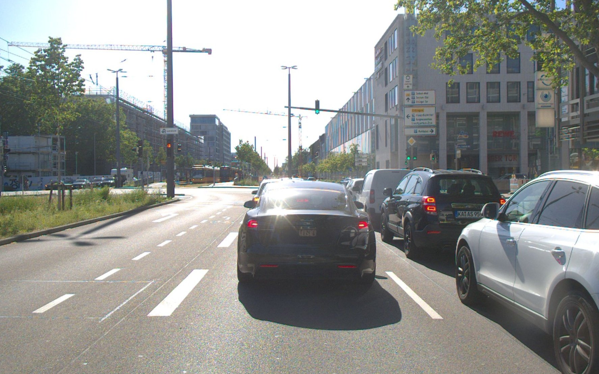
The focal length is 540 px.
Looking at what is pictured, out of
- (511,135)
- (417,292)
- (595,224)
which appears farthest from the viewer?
(511,135)

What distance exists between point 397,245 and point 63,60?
13.9 meters

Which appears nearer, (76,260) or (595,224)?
(595,224)

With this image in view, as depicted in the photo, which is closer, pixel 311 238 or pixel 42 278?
pixel 311 238

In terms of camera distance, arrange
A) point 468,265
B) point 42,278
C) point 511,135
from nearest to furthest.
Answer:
point 468,265 < point 42,278 < point 511,135

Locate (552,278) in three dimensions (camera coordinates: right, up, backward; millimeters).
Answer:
(2179, -753, -4690)

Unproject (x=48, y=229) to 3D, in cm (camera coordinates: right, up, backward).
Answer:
(-637, -104, -1386)

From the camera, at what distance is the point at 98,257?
10263 mm

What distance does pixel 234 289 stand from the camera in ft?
24.4

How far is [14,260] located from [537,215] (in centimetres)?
865

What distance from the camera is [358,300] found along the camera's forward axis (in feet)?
22.6

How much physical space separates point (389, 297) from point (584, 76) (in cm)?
2659

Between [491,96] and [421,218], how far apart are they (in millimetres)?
64047

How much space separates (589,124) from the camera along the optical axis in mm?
28038

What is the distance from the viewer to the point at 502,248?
5792 mm

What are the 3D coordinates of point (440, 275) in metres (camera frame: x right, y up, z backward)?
(2.24, -1.34, -8.63)

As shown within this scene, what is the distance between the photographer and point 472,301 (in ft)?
22.3

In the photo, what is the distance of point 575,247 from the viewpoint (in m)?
4.32

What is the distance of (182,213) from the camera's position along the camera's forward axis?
21912 millimetres

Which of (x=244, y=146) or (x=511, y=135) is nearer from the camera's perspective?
(x=511, y=135)

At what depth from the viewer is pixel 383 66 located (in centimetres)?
7880

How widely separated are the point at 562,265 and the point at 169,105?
105 feet

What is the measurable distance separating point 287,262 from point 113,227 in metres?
10.3
